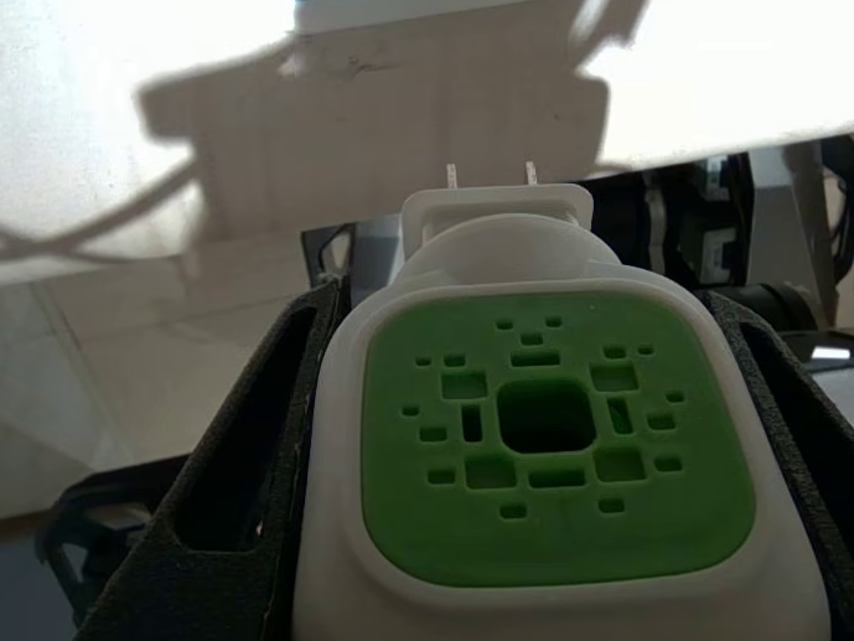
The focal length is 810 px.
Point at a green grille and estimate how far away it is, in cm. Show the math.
Pixel: (555, 473)
Edge pixels: (362, 448), (734, 430)
Size in the image = √((734 - 362)² + (448 - 430)²) = 372 px
True size ≈ 3.6 cm
Depth = focal length × true size / size in the image = 810 × 3.6 / 372 = 7.8 cm
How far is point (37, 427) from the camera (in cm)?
120.0
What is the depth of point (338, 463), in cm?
7.7
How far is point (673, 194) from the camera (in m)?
0.858
